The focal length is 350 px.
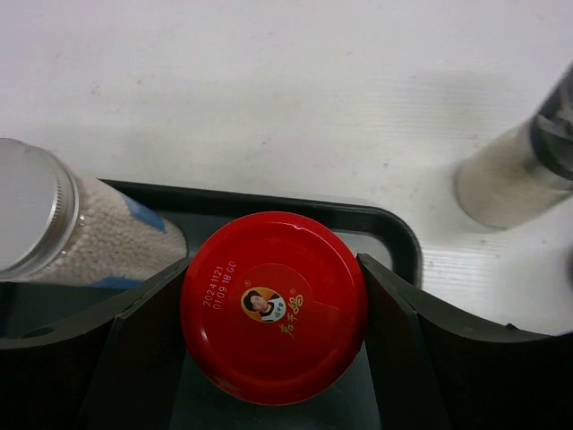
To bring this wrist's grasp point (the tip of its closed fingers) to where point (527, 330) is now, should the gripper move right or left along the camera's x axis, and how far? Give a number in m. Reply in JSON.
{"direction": "right", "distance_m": 0.028}

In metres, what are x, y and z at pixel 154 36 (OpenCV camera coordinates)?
(-0.129, -0.175, 0.336)

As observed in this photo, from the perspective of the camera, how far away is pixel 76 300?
0.279 m

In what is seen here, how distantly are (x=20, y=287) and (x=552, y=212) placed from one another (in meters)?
0.430

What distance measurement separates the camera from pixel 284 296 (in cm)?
11.6

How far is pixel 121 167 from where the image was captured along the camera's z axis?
0.305 m

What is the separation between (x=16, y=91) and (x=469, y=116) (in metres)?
0.415

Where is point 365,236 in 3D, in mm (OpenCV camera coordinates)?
(61, 14, 275)

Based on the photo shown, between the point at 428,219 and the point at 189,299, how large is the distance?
22.7 centimetres

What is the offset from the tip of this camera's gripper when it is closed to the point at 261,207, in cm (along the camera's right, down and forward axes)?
(-1.5, -2.7, 11.9)

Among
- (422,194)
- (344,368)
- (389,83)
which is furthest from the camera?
(389,83)

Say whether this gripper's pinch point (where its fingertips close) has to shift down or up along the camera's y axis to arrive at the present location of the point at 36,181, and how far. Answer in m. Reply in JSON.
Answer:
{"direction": "up", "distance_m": 0.034}

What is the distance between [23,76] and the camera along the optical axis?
33.5 centimetres

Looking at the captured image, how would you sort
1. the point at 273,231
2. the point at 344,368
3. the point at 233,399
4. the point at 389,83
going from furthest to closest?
the point at 389,83 > the point at 233,399 > the point at 273,231 > the point at 344,368

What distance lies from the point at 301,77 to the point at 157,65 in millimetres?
136

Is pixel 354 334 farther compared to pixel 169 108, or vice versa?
pixel 169 108

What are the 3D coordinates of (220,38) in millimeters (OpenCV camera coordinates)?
(-64, -169, 330)

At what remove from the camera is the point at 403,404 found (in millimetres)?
56

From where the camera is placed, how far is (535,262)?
26.3 cm

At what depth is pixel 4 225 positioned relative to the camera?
13.7 cm

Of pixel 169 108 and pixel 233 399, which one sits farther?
pixel 169 108

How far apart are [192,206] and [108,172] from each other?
8.9cm

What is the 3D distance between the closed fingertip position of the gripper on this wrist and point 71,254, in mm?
92

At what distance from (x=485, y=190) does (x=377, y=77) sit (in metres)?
0.137

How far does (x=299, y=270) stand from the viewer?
0.118 m

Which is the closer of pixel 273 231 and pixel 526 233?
pixel 273 231

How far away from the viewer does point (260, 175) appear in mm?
294
